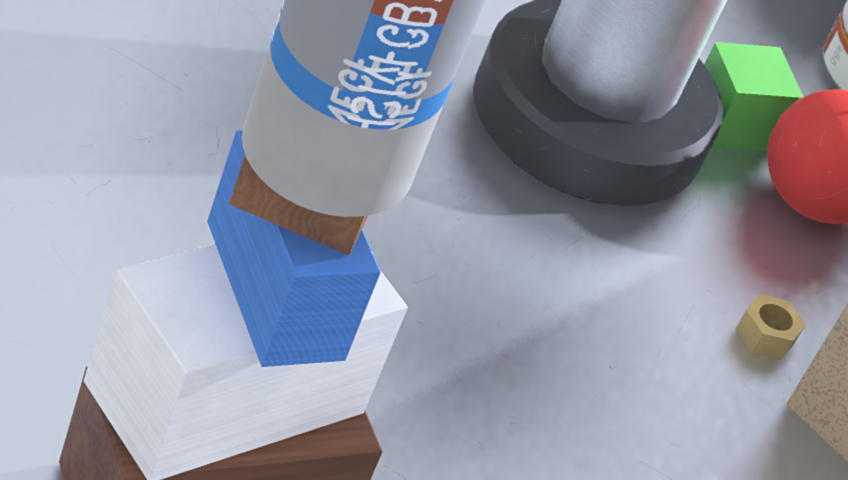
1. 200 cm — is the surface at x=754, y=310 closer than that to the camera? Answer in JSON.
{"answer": true}
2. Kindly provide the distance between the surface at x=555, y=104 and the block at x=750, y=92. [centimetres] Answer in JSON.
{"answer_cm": 11.0}
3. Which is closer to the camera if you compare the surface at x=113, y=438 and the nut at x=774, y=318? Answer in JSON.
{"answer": "surface at x=113, y=438"}
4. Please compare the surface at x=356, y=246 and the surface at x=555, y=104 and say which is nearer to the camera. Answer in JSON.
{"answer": "surface at x=356, y=246"}
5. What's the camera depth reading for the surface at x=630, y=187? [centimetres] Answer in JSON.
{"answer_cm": 109.2}
